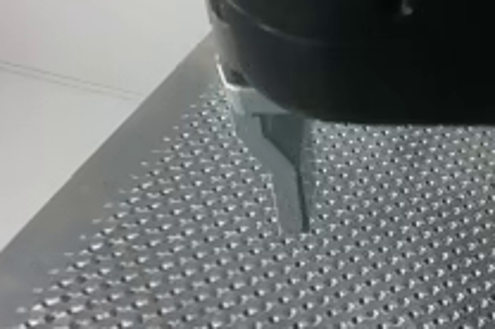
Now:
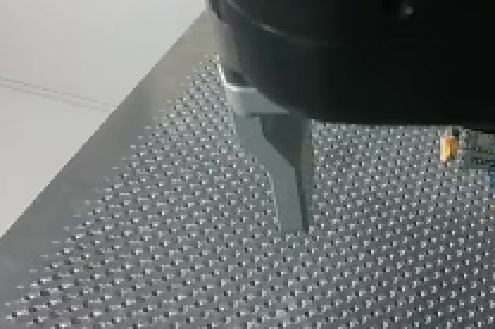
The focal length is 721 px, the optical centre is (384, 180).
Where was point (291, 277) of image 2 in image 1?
[353, 299]
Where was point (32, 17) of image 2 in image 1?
[85, 10]
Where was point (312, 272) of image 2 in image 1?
[380, 293]
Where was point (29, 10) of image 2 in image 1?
[83, 3]
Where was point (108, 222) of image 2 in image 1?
[132, 230]
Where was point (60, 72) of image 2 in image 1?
[115, 68]
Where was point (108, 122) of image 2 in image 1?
[140, 111]
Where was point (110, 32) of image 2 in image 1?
[165, 23]
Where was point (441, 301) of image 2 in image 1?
out of view
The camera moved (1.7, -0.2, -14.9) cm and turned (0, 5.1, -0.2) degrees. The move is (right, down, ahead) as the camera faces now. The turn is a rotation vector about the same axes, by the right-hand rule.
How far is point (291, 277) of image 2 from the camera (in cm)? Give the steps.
Match in image 1: (353, 299)
Lens distortion: small
Corrected for the turn = (353, 299) rotated by (0, -5.1, 0.2) degrees = (288, 300)
Parallax in y = 300 - 277 = 23 px
Pixels from centre = 300 - 180 = 120 px
Depth = (focal length · move down - pixels from centre · move ahead) / parallax = (721 · (-0.2) - 120 · (-14.9)) / 23 = (-144.2 - (-1788)) / 23 = 1643.8 / 23 = 71.5 cm
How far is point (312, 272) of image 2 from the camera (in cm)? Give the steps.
Match in image 1: (380, 293)
Lens distortion: small
Corrected for the turn = (380, 293) rotated by (0, -5.1, 0.2) degrees = (315, 293)
Parallax in y = 293 - 272 = 21 px
Pixels from centre = 293 - 180 = 113 px
Depth = (focal length · move down - pixels from centre · move ahead) / parallax = (721 · (-0.2) - 113 · (-14.9)) / 21 = (-144.2 - (-1683.7)) / 21 = 1539.5 / 21 = 73.3 cm
